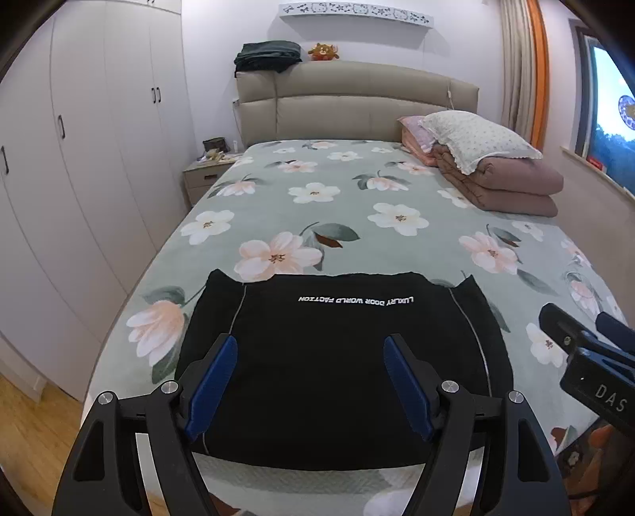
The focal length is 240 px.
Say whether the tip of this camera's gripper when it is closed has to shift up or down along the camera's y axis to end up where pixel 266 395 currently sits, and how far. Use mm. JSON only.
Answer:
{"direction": "down", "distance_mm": 154}

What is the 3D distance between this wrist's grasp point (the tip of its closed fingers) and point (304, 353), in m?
0.270

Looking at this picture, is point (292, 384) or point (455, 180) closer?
point (292, 384)

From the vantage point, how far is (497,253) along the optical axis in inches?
23.48

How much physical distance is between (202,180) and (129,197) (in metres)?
0.670

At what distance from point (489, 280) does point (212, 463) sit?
71.0 centimetres

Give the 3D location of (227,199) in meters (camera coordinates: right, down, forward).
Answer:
(-0.336, -0.280, 0.901)

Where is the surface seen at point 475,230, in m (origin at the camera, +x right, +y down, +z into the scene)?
(0.558, -0.138, 0.699)

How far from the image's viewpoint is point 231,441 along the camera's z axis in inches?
10.66

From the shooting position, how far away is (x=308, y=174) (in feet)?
3.493

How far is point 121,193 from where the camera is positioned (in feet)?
3.525

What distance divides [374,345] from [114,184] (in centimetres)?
152.5

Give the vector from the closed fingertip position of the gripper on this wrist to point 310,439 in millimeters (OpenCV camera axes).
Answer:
(-3, 198, 150)

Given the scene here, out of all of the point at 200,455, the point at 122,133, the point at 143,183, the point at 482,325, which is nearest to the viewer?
the point at 200,455

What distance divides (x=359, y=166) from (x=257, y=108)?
1007 mm

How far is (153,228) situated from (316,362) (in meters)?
1.608

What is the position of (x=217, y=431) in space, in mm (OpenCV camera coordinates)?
(-137, 232, 278)

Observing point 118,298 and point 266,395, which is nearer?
point 266,395

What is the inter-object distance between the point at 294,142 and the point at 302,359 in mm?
1616

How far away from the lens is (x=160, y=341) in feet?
1.391

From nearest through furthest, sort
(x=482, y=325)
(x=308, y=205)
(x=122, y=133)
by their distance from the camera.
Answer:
(x=482, y=325), (x=308, y=205), (x=122, y=133)

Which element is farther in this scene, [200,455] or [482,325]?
[482,325]

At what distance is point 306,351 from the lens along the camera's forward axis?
382mm

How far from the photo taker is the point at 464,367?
0.330 metres

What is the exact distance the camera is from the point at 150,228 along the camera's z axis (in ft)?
4.601

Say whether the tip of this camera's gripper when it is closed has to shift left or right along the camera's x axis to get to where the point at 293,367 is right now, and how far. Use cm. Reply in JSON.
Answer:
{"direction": "left", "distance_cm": 3.0}

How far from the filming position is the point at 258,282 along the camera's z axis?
46.7 centimetres
